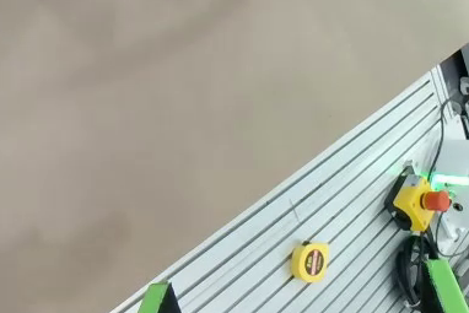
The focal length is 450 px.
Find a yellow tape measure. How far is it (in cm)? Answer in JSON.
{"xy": [311, 262], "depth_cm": 64.8}
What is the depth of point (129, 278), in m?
0.340
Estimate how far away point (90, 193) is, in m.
0.321
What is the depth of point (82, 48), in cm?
31.8
